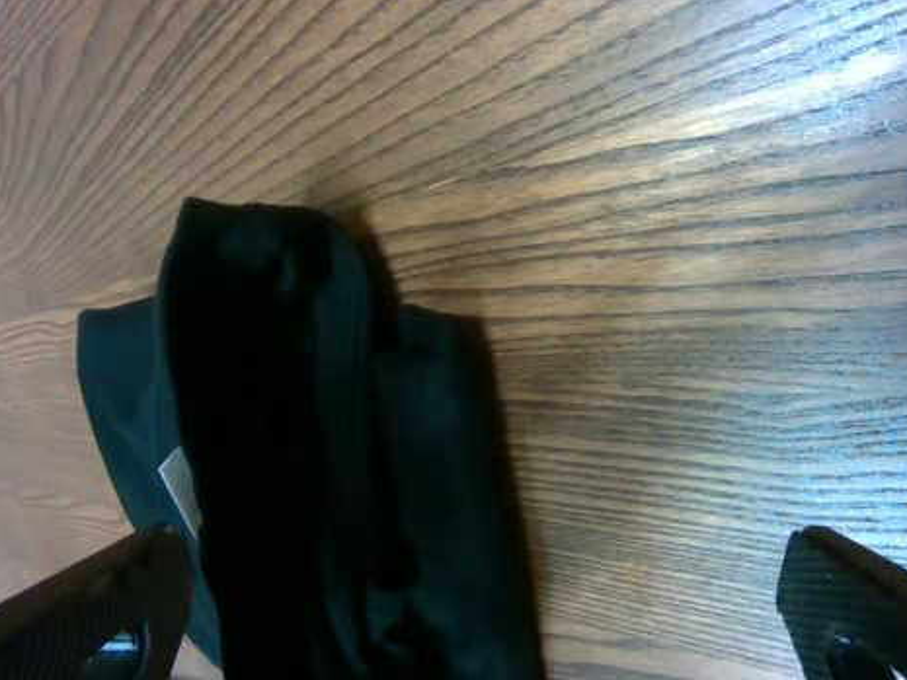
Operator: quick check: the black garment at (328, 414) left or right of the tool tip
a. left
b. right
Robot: a.
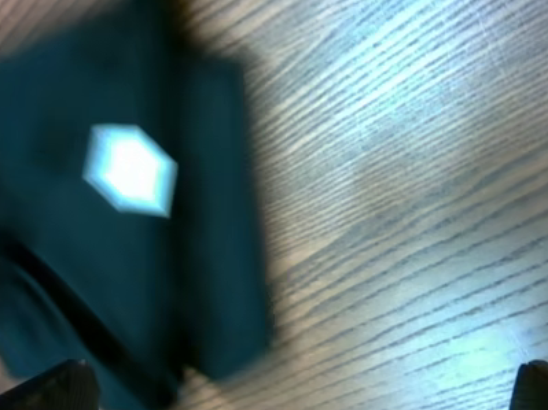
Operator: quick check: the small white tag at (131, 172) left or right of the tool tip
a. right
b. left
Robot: b.
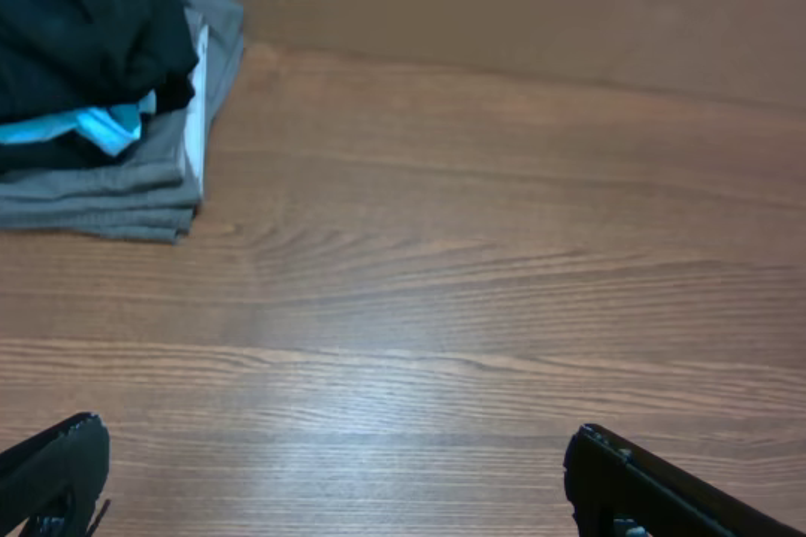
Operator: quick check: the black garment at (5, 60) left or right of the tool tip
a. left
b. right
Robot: a.
